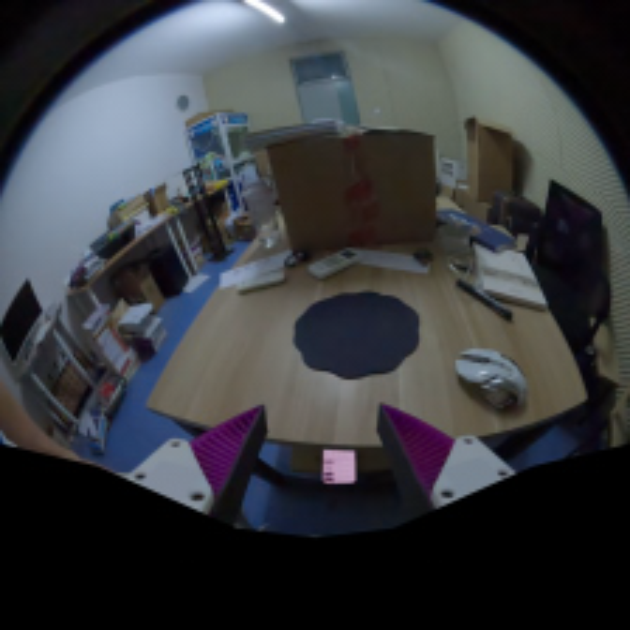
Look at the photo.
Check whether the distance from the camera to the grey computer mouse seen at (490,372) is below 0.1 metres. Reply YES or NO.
NO
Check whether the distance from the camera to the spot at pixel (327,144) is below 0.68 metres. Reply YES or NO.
YES
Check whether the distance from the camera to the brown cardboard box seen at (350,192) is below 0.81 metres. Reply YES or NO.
YES
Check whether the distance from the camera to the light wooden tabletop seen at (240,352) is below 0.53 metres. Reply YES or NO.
YES
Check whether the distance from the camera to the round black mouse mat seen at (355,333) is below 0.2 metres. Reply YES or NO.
NO
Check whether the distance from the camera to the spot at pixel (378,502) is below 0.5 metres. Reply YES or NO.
NO
